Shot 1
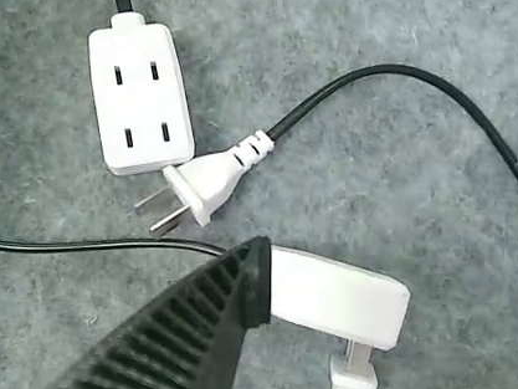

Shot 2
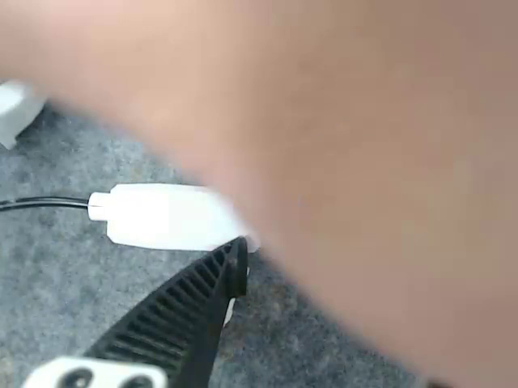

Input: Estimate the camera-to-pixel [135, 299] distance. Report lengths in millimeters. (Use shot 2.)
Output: 137
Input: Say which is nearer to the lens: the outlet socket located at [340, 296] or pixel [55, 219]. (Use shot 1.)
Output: outlet socket located at [340, 296]
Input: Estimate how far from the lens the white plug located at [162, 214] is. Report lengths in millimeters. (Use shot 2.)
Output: 137
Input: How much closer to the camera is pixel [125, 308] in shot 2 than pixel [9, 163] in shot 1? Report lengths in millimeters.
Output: 77
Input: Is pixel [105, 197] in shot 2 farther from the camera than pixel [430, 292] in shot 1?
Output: Nope
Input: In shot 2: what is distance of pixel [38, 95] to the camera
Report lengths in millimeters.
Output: 136
